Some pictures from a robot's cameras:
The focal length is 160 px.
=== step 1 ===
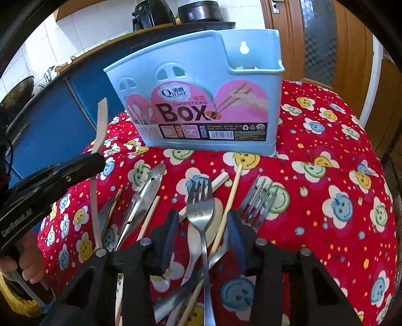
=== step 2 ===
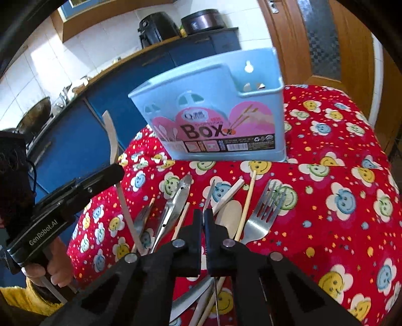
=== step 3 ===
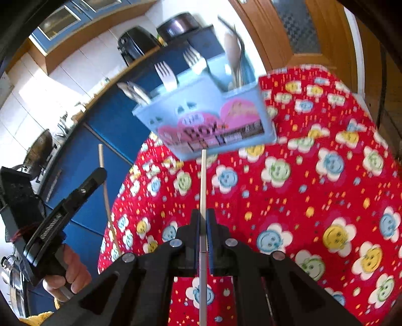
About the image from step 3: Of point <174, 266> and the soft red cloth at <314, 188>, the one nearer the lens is point <174, 266>.
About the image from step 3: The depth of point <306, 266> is 10.3 cm.
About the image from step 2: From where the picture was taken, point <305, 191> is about 13.6 cm away.
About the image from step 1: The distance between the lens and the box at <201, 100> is 12.9 cm.
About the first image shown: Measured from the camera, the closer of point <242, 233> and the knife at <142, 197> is point <242, 233>.
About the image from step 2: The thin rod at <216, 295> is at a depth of 11.1 cm.
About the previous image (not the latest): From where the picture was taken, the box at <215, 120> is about 16.2 cm away.
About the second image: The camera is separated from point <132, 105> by 57.8 cm.
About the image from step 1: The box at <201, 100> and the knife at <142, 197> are 11.3 cm apart.
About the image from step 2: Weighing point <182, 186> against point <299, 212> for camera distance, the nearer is point <299, 212>.
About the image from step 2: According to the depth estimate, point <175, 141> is 21.8 cm from the camera.
